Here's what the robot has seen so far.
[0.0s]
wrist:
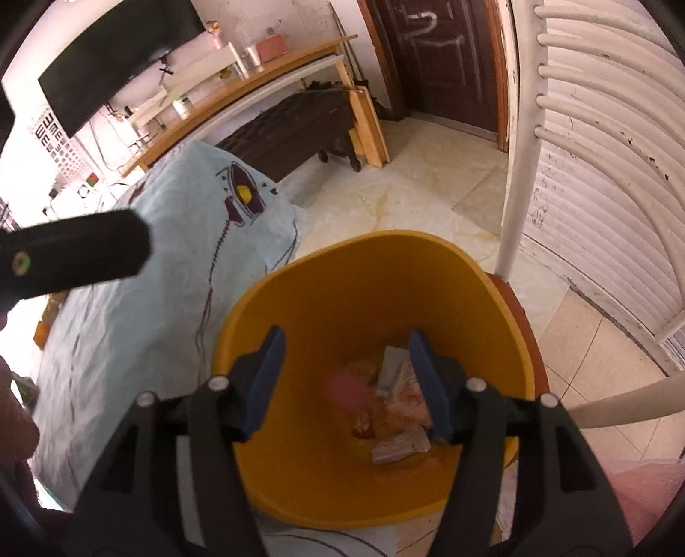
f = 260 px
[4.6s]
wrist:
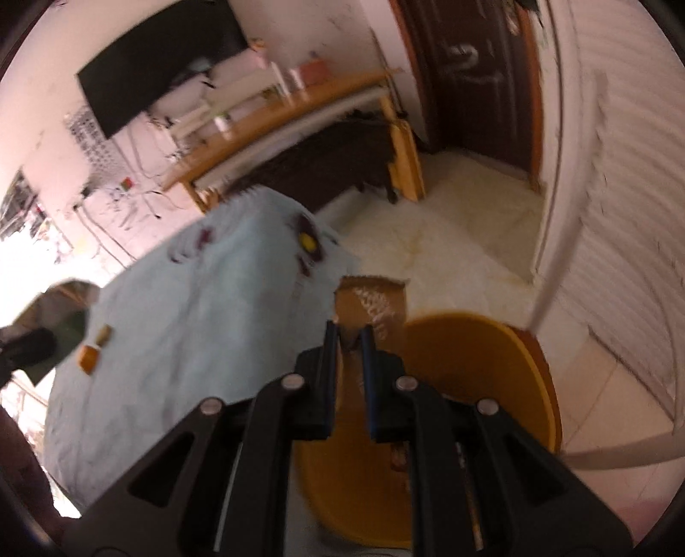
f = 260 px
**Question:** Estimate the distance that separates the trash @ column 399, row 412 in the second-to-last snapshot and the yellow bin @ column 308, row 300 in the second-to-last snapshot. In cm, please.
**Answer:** 19.5 cm

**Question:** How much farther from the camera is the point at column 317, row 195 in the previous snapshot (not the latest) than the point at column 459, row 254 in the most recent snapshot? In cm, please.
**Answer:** 29.3 cm

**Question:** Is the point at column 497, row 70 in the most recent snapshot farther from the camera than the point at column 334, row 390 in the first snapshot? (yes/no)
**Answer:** Yes

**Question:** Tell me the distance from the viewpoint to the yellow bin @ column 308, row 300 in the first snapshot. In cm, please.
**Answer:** 25.9 cm

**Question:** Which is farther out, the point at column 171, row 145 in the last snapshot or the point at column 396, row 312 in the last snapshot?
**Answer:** The point at column 171, row 145 in the last snapshot

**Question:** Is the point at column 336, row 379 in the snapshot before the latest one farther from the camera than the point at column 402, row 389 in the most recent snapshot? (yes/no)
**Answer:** Yes

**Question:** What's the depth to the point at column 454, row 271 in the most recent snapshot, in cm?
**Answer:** 105.7 cm

